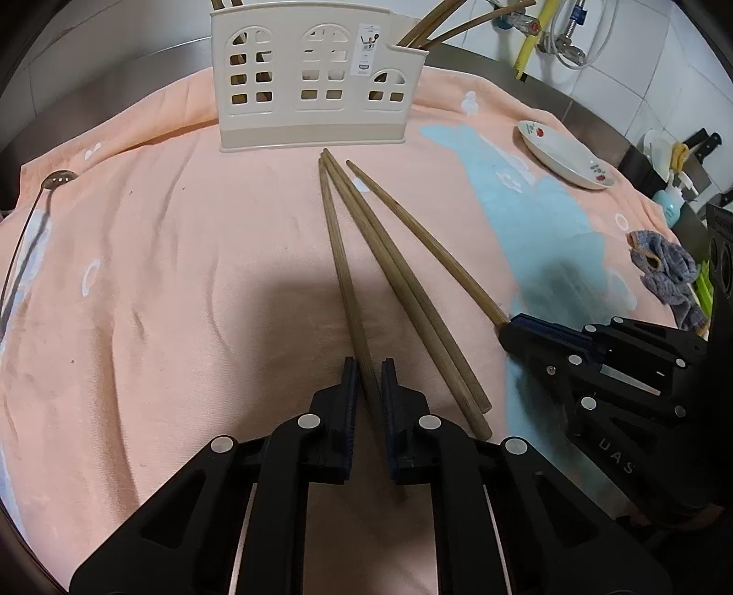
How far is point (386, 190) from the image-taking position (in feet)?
0.691

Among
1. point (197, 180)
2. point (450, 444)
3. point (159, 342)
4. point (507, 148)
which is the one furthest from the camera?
point (507, 148)

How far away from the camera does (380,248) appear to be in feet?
0.555

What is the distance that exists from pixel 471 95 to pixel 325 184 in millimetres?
329

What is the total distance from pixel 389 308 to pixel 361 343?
0.027 meters

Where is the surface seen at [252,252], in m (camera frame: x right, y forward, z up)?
(-0.069, 0.155, 0.025)

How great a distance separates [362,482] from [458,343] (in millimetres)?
85

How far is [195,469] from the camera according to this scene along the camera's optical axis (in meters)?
0.053

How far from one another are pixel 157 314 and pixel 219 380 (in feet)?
0.181

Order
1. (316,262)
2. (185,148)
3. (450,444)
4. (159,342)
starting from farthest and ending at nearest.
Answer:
1. (185,148)
2. (316,262)
3. (159,342)
4. (450,444)

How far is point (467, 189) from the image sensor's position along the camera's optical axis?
0.235 m

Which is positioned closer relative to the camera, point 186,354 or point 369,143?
point 186,354

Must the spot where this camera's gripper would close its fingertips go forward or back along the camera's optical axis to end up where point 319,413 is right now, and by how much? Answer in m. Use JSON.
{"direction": "back", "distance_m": 0.045}

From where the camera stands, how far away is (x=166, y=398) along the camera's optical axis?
0.100 metres

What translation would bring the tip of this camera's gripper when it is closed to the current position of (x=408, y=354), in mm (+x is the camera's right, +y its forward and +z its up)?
(19, 5, 6)

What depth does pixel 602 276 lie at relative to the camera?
205mm

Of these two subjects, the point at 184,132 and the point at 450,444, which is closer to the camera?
the point at 450,444

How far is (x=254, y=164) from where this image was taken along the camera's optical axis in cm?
20.8

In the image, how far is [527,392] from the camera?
0.132 metres

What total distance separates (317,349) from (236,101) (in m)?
0.220

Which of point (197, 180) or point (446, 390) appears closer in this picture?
point (446, 390)

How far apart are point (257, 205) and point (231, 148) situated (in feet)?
0.333

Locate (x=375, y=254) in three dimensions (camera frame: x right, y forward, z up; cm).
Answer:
(0.4, 16.8, 2.5)

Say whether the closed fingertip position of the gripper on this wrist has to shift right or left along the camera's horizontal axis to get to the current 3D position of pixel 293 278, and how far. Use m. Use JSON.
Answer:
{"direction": "left", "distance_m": 0.041}

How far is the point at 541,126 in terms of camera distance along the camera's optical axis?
0.368 meters

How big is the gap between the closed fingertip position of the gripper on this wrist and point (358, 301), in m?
0.037

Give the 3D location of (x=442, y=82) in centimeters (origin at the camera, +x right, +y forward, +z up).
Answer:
(10.6, 31.2, 30.8)
